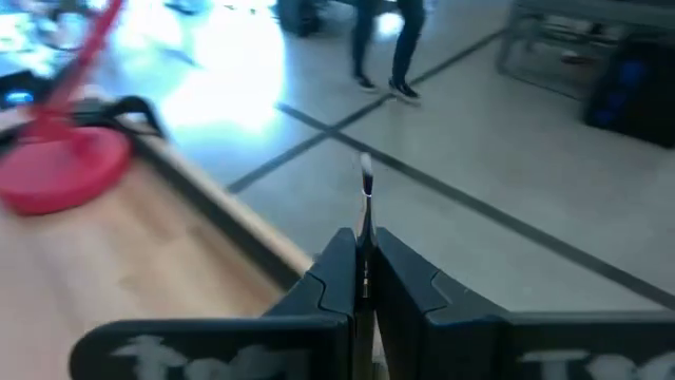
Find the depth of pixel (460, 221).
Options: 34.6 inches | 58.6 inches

58.6 inches

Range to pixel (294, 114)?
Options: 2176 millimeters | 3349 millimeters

2176 millimeters

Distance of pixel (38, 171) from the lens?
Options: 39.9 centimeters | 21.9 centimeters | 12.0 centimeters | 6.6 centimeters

39.9 centimeters

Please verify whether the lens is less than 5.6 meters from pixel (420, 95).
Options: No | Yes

Yes

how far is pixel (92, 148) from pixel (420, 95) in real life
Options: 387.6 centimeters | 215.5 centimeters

215.5 centimeters

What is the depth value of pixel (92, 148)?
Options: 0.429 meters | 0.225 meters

0.429 meters

